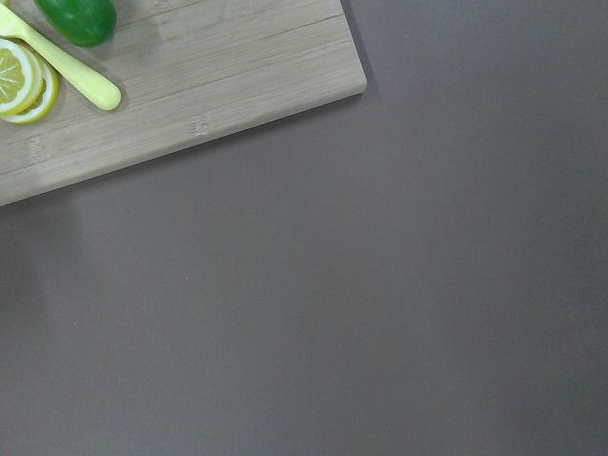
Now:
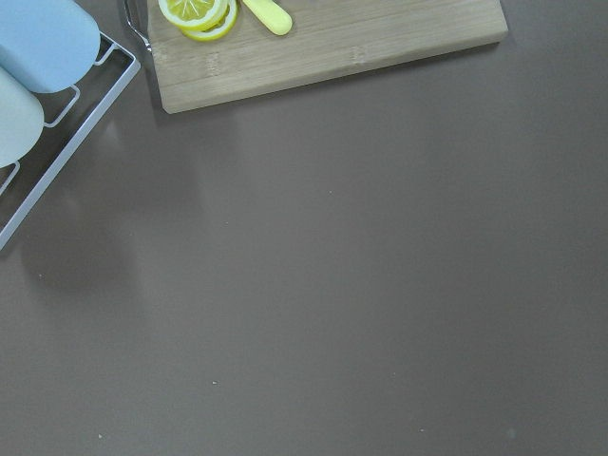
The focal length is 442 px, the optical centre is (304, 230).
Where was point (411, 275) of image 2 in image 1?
[281, 361]
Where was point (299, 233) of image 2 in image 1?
[155, 327]
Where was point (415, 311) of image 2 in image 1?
[287, 398]
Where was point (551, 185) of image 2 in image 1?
[425, 249]
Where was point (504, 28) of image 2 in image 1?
[362, 81]
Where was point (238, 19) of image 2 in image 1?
[60, 94]
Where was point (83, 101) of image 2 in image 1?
out of view
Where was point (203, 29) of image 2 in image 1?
[17, 112]
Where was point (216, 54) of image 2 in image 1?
[38, 137]
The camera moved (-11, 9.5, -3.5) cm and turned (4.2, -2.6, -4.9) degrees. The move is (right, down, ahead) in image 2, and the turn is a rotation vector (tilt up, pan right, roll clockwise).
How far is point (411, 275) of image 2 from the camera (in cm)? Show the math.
In image 1: (281, 361)
Lens distortion: small
Without the rotation = (281, 361) rotated by (-4.2, 2.6, 4.9) degrees = (288, 395)
Parallax in x = 288 - 411 = -123 px
Pixels from centre = 288 - 304 = -16 px
Depth = (focal length × move right - pixels from centre × move ahead) / parallax = (442 × (-11) - (-16) × (-3.5)) / (-123) = (-4862 - 56) / (-123) = -4918 / (-123) = 40.0 cm
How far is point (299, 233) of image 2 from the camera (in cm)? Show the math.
In image 1: (155, 327)
Lens distortion: small
Without the rotation = (155, 327) rotated by (-4.2, 2.6, 4.9) degrees = (165, 347)
Parallax in x = 165 - 299 = -134 px
Pixels from centre = 165 - 304 = -139 px
Depth = (focal length × move right - pixels from centre × move ahead) / parallax = (442 × (-11) - (-139) × (-3.5)) / (-134) = (-4862 - 486.5) / (-134) = -5348.5 / (-134) = 39.9 cm
